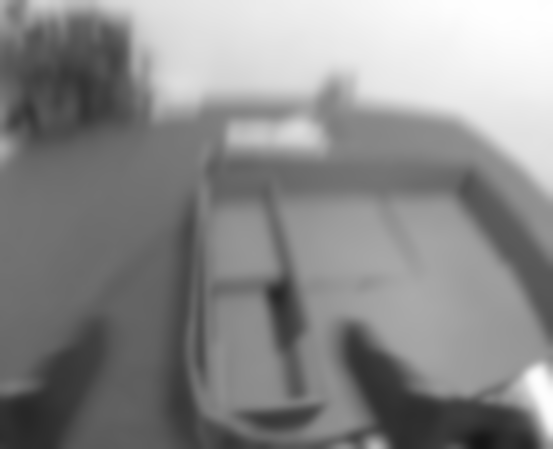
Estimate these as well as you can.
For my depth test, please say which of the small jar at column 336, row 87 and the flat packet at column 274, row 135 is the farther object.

The small jar

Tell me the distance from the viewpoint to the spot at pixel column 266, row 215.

0.365 meters

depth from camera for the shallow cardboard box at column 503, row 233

0.415 meters

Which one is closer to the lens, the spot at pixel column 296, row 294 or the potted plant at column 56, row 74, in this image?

The spot at pixel column 296, row 294

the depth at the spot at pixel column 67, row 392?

0.072 meters

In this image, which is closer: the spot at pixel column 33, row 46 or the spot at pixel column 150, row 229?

The spot at pixel column 150, row 229

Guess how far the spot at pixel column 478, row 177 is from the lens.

0.470 meters

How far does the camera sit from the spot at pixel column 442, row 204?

0.500 meters

